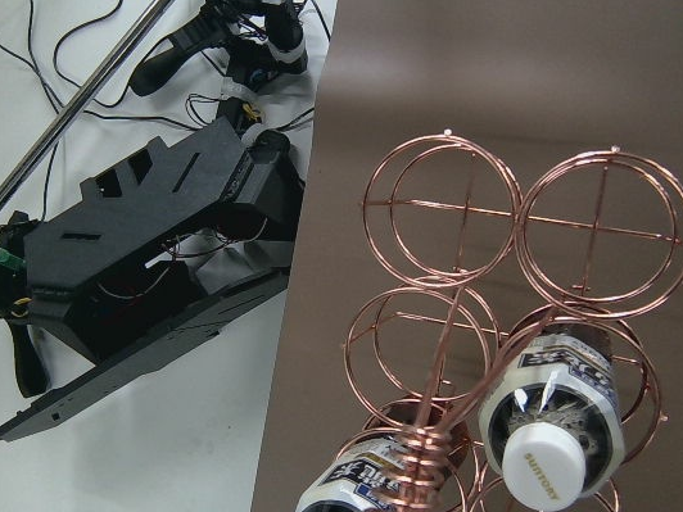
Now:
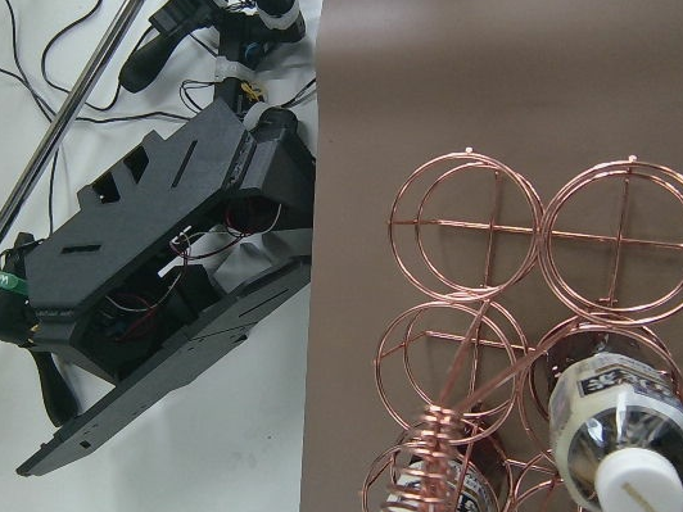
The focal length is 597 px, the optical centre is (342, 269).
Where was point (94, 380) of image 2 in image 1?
[69, 357]
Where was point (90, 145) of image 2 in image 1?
[91, 137]
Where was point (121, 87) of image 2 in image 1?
[128, 89]
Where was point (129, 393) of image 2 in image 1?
[107, 372]
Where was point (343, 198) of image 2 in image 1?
[325, 221]
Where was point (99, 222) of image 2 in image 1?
[100, 214]
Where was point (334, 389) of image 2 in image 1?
[296, 389]
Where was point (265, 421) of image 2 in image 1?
[226, 412]
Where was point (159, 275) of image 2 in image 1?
[146, 267]
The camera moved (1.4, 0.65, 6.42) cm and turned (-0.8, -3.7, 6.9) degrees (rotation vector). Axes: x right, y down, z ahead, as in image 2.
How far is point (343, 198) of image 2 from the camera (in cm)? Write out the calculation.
Match in image 1: (325, 221)
Lens distortion: small
With the camera's turn undone = (325, 221) rotated by (0.8, 3.7, -6.9) degrees = (357, 213)
Disparity in y = 213 - 198 = 15 px
Pixels from centre = 213 - 269 = -56 px
Depth = (focal length * move down - pixels from centre * move ahead) / disparity = (597 * 0.65 - (-56) * 6.42) / 15 = (388.05 - (-359.52)) / 15 = 747.57 / 15 = 49.8 cm
